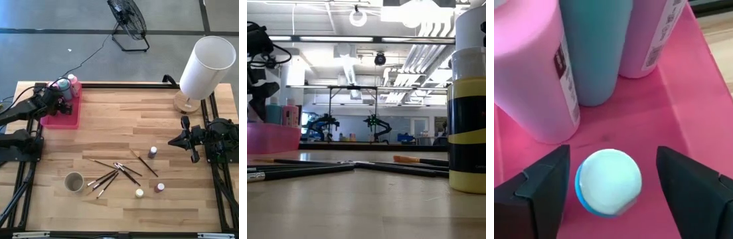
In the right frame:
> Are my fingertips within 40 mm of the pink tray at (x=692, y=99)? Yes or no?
No
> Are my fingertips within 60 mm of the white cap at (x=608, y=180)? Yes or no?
Yes
